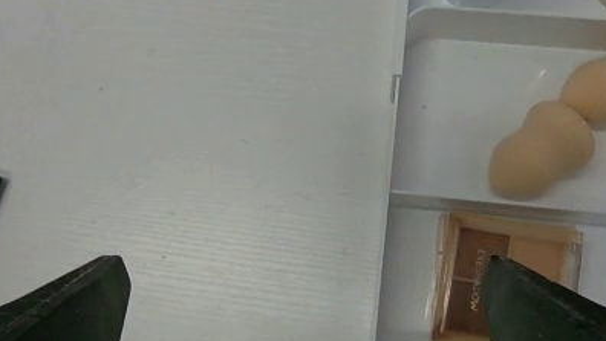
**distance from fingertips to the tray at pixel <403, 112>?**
~8.4 inches

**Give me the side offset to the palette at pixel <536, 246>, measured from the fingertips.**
4.6 inches to the right

